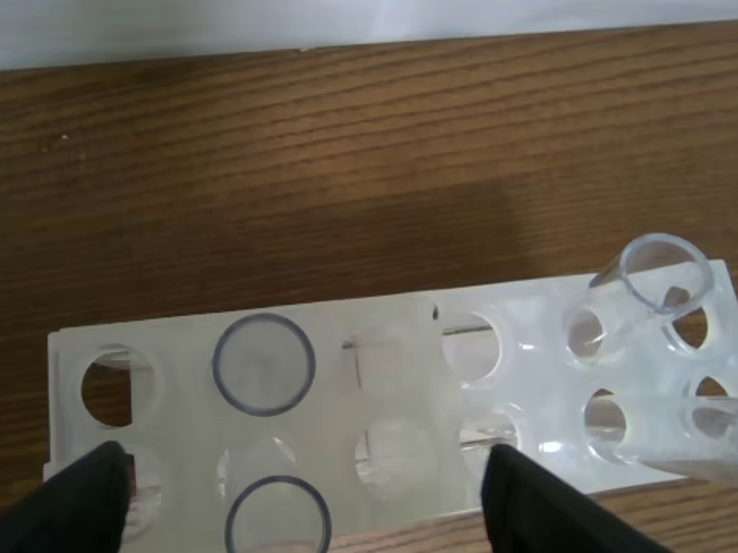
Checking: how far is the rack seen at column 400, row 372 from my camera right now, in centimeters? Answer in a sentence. Along the camera's viewing axis, the rack seen at column 400, row 372 is 12.5 cm out.
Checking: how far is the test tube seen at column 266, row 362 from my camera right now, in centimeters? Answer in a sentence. Along the camera's viewing axis, the test tube seen at column 266, row 362 is 12.2 cm out.
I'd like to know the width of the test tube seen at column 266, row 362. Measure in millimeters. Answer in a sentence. Side to side, the width of the test tube seen at column 266, row 362 is about 24 mm.
